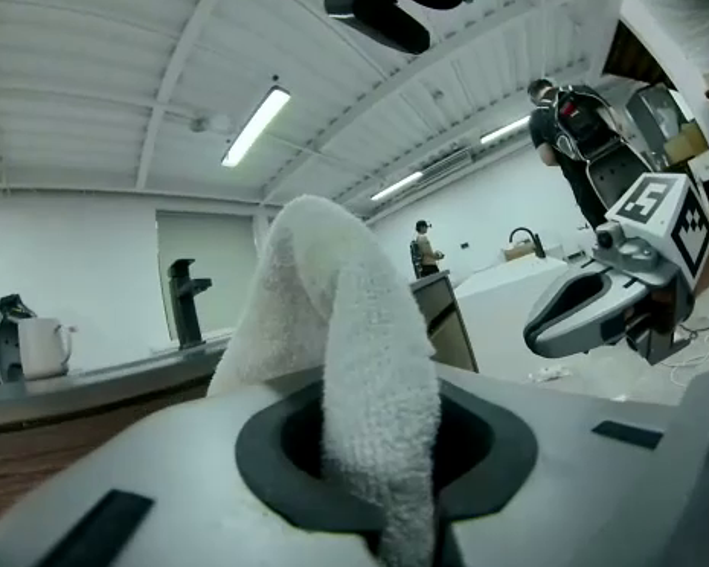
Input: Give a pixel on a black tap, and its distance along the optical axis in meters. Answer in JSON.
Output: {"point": [183, 296], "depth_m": 0.45}
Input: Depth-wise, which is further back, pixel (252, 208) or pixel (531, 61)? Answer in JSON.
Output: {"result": "pixel (252, 208)"}
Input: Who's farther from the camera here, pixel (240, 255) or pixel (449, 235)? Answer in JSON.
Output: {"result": "pixel (449, 235)"}
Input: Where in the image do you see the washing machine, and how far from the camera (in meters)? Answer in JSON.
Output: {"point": null, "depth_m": null}
